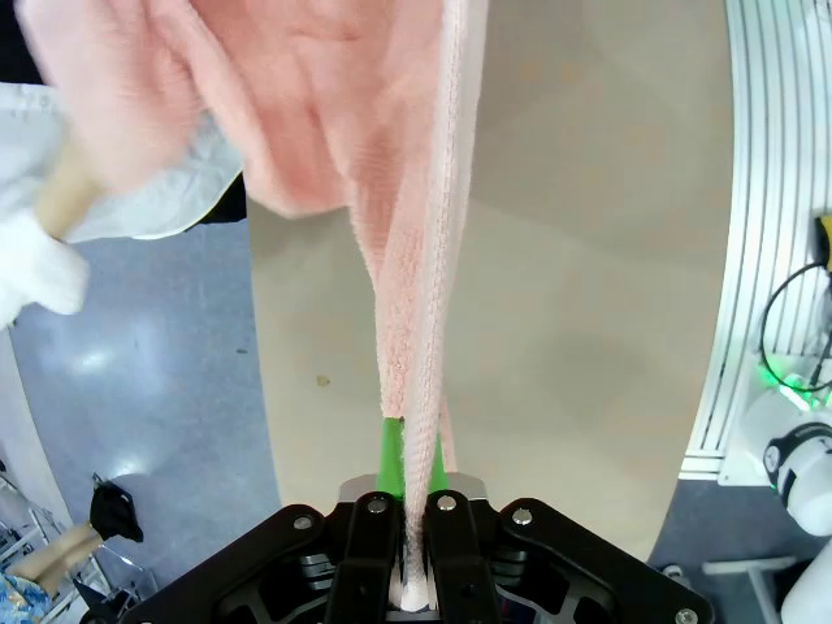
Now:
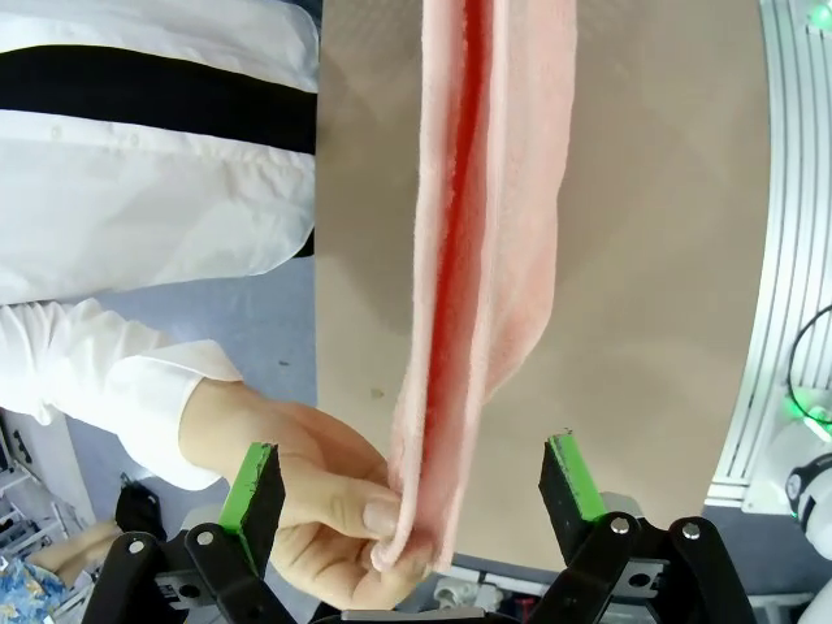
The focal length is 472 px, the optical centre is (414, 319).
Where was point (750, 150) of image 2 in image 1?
[712, 104]
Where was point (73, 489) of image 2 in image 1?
[48, 494]
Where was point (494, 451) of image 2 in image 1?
[450, 436]
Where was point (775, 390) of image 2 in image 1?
[747, 358]
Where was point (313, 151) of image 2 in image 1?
hidden
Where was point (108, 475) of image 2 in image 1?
[80, 476]
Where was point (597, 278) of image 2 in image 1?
[549, 247]
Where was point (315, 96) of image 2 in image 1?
hidden
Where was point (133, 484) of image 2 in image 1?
[105, 484]
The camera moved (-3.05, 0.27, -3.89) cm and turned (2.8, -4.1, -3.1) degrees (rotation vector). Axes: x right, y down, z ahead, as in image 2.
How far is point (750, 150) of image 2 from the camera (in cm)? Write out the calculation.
Match in image 1: (712, 104)
Lens distortion: too large to triangulate
Estimated depth ≈ 43.6 cm
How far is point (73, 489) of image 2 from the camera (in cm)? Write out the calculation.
Match in image 1: (48, 494)
Lens distortion: too large to triangulate
Estimated depth ≈ 292.6 cm
